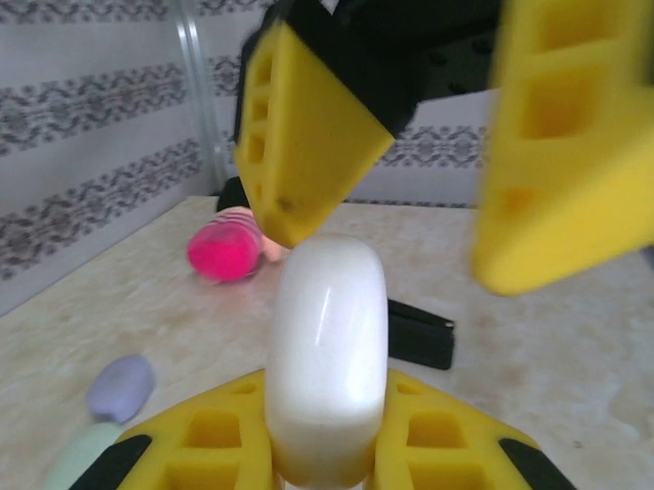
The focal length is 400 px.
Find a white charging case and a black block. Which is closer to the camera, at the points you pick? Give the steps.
White charging case: at (327, 327), depth ≈ 6.4 cm
Black block: at (419, 335), depth ≈ 33.8 cm
Depths: 6.4 < 33.8
Closer: white charging case
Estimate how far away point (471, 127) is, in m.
0.639
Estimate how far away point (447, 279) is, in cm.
45.6
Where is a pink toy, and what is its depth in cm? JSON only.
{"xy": [226, 248], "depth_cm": 46.0}
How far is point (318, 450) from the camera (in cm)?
6.0
